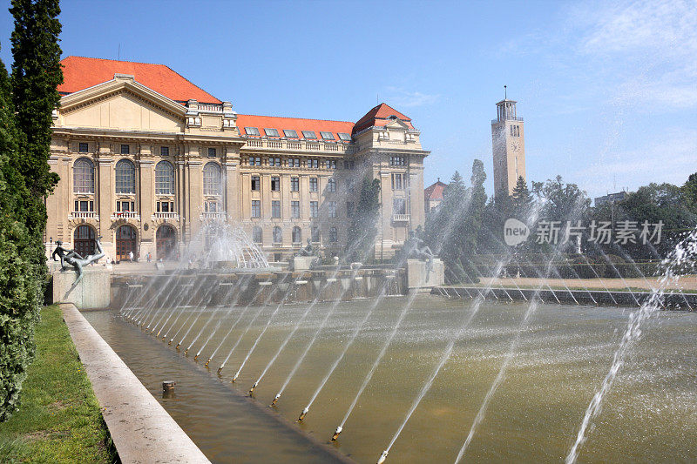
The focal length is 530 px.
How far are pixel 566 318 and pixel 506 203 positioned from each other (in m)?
44.7

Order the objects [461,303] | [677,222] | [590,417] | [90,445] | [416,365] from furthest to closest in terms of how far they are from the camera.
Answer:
[677,222], [461,303], [416,365], [590,417], [90,445]

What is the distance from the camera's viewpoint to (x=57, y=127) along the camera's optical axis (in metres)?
49.2

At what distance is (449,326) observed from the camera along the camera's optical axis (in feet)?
51.6

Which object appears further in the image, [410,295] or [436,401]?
[410,295]

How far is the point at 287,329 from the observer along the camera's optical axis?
52.3 feet

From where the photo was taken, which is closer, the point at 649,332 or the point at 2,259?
the point at 2,259

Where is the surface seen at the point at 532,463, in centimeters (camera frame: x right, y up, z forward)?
(192, -242, 558)

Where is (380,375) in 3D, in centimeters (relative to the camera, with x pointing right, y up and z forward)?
(57, -258, 957)

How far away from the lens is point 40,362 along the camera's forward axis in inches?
345

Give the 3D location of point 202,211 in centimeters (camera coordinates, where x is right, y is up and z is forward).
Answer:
(-1524, 209, 5578)

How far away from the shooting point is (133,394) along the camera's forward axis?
6.62m

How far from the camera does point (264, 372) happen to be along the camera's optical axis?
9984mm

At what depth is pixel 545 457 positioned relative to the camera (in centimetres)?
573

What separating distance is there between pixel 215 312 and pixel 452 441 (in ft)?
56.0

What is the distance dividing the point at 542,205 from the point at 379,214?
19.9m

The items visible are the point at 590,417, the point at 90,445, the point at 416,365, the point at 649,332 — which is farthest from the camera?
the point at 649,332

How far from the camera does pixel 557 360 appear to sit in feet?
34.4

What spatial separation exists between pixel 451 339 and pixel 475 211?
1242 inches

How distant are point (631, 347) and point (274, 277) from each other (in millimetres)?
20027

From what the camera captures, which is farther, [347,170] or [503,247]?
[347,170]

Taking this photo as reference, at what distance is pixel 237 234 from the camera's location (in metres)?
58.0

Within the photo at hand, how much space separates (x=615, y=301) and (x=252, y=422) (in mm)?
17425
